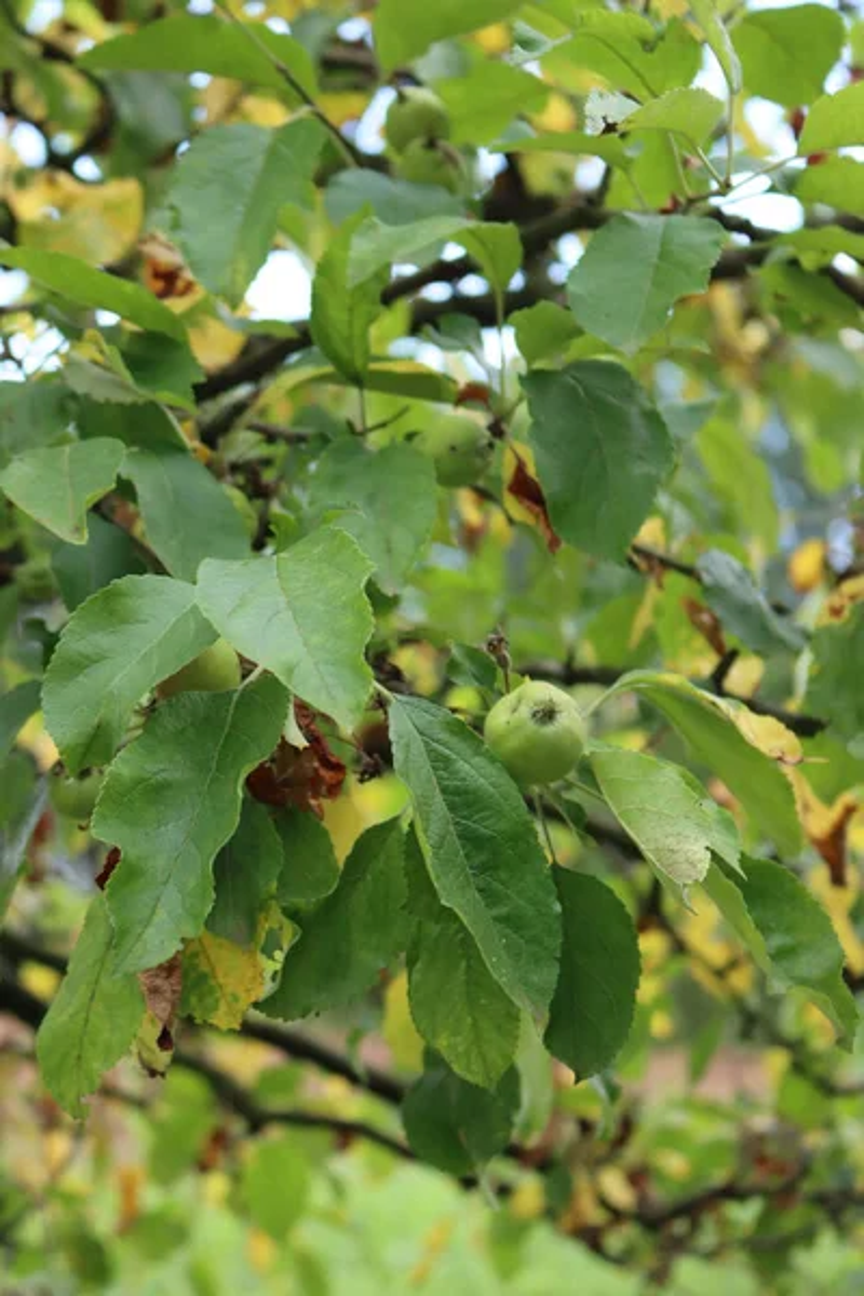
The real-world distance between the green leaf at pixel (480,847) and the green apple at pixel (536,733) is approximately 4.4 centimetres.
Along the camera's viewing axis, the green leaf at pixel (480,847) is 60.9 centimetres out.
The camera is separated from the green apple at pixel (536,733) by 63.6 centimetres.
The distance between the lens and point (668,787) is 63.0 centimetres.
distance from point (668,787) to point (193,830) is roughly 13.8 centimetres
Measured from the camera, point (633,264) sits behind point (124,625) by 9.3 centimetres.
